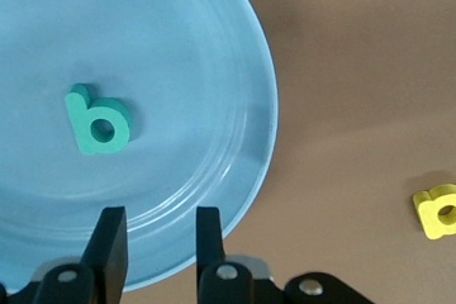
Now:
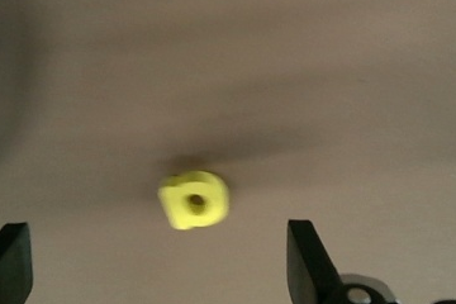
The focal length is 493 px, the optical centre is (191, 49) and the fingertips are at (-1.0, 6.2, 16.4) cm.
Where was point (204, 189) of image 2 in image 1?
[453, 200]
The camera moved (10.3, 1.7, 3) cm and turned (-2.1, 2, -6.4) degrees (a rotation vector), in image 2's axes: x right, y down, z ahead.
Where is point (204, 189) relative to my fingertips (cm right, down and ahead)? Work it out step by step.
In image 1: (453, 200)
Lens distortion: small
With the camera's turn undone = (453, 200) rotated by (2.1, -2, 6.4) degrees = (412, 205)
Parallax in x = 412 - 204 = 208 px
Pixels from centre = 412 - 191 = 221 px
Depth = (focal length * move right - pixels from centre * move ahead) / parallax = (493 * 10.3 - 221 * 3) / 208 = (5077.9 - 663) / 208 = 4414.9 / 208 = 21.2 cm
Right of the camera = (x - centre x) * depth / focal length = (204 - 191) * 21.2 / 493 = 0.6 cm
Down from the camera = (y - centre y) * depth / focal length = (189 - 49) * 21.2 / 493 = 6.0 cm
Offset = (right, down, depth) - fingertips = (0.6, 6.0, 21.2) - (-1.0, 6.2, 16.4) = (1.6, -0.2, 4.8) cm
Between the fingers? no
